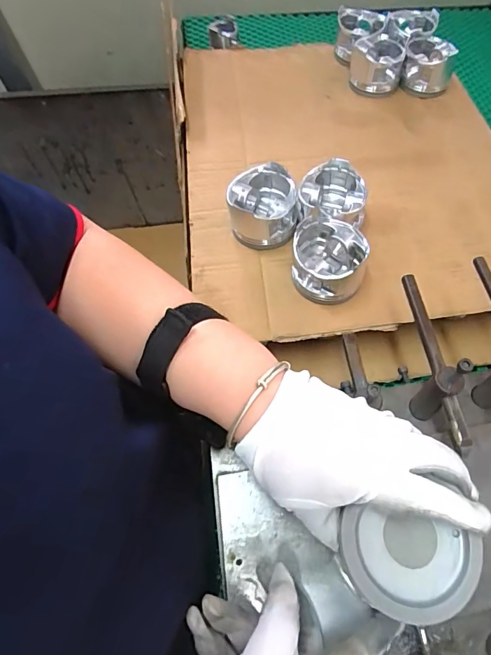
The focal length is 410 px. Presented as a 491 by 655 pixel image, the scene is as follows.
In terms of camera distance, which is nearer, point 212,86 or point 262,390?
point 262,390

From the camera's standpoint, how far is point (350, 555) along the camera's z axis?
9.57 inches

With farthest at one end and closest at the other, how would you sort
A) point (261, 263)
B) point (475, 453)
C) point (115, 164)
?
point (115, 164)
point (261, 263)
point (475, 453)

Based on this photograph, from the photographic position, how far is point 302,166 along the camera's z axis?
0.605 meters

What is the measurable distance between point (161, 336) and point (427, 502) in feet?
0.646

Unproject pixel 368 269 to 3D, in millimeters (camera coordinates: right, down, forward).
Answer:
(164, -76, 506)

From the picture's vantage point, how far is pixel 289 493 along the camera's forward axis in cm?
25.1

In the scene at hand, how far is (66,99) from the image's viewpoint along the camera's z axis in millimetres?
1036

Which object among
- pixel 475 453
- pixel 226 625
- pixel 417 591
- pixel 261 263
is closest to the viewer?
pixel 417 591

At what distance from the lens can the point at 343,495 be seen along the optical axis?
23.7cm

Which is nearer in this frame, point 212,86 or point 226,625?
point 226,625

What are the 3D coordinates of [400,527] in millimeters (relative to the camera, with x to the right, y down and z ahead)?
(99, 124, 250)

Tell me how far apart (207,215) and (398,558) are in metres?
0.446

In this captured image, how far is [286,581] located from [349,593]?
0.234 feet

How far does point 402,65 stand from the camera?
2.020 ft

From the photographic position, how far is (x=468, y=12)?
91.3 cm

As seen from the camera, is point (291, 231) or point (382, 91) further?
point (382, 91)

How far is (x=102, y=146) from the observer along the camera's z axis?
117.9 centimetres

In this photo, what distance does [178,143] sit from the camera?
63.6cm

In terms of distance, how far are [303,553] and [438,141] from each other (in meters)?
0.587

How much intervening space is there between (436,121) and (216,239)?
1.363ft

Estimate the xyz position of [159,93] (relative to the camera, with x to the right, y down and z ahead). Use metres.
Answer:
(-0.198, -0.579, 1.027)

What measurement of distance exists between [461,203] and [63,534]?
1.860 feet
